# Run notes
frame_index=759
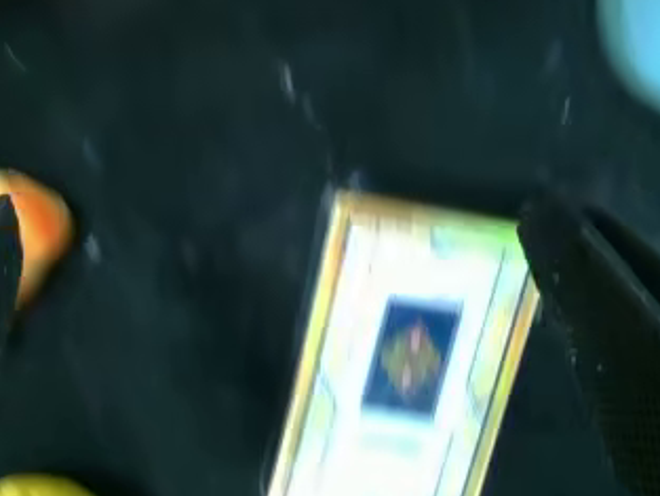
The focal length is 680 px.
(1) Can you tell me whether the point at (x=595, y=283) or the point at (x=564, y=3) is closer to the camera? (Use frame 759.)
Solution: The point at (x=595, y=283)
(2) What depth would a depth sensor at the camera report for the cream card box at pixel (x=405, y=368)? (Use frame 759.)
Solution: 19.8cm
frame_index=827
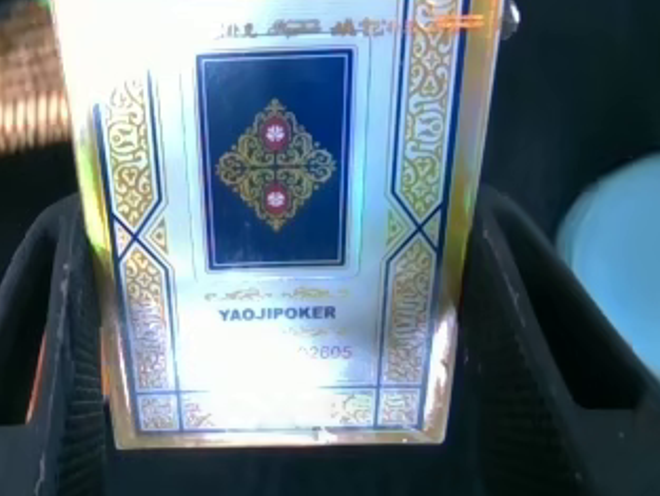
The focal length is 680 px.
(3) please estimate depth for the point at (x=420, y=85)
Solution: 9.3cm
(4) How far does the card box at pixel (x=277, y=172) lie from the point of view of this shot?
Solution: 9.6cm
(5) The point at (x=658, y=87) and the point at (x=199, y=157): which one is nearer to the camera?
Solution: The point at (x=199, y=157)
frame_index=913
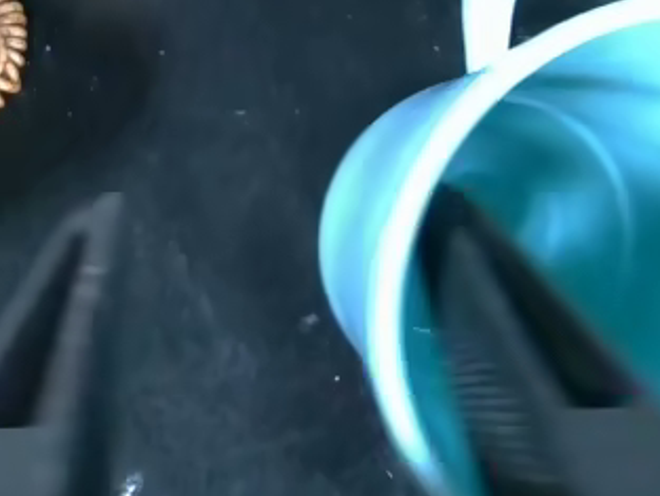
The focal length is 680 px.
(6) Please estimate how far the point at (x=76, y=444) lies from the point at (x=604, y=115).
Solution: 13.1cm
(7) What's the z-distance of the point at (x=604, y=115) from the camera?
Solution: 15.6cm
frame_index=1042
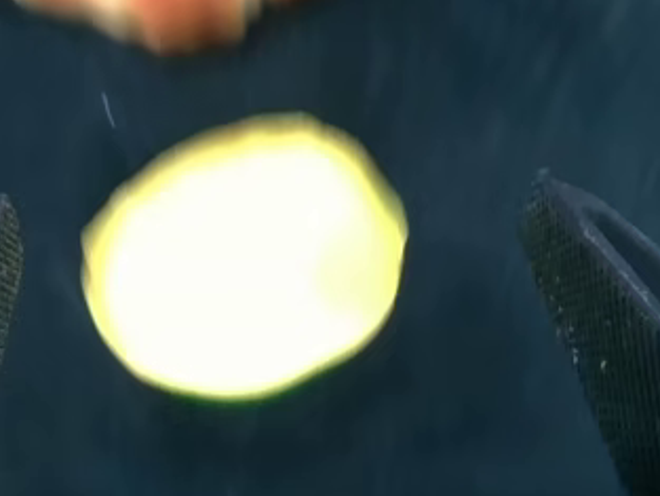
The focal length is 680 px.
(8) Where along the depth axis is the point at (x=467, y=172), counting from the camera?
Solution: 21.3cm
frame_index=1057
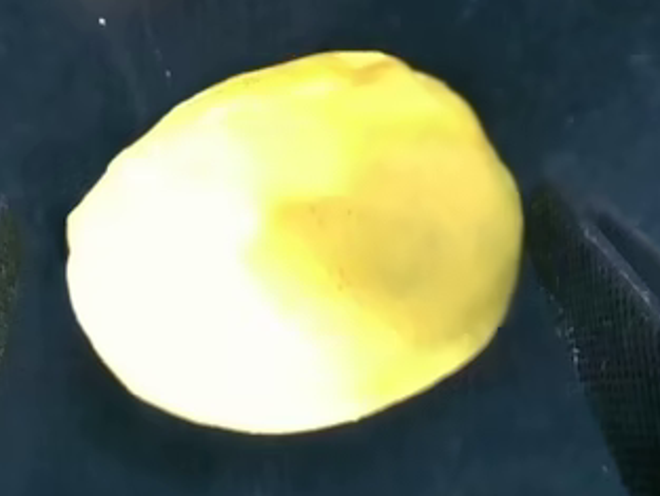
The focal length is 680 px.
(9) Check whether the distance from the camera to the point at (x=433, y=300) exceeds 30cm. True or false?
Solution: False
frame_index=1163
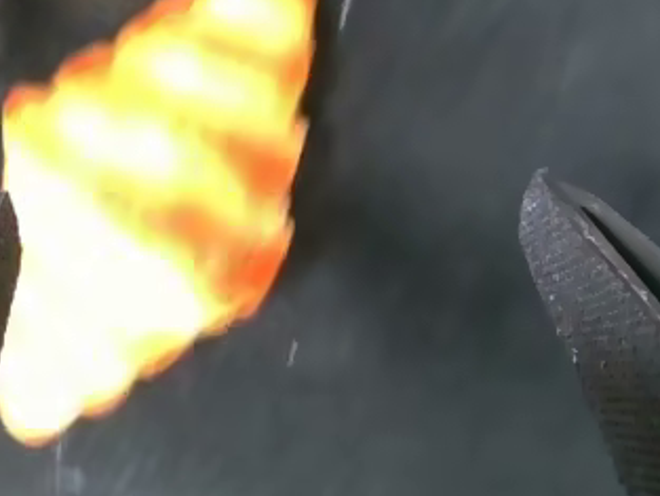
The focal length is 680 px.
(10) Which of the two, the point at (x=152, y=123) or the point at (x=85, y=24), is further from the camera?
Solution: The point at (x=85, y=24)
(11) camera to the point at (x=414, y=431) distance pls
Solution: 21.6cm
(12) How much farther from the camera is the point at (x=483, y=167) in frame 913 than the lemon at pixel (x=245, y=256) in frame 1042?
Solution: 3.5cm
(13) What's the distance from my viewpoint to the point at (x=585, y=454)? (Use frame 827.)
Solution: 7.7cm
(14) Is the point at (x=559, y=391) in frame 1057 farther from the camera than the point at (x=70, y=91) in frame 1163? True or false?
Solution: True
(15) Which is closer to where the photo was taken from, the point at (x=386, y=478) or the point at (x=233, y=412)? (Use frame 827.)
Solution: The point at (x=233, y=412)
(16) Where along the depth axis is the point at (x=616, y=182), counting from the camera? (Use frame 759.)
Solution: 21.9cm
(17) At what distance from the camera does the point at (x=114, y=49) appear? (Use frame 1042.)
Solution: 17.6cm
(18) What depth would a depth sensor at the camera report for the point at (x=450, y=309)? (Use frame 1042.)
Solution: 22.5cm
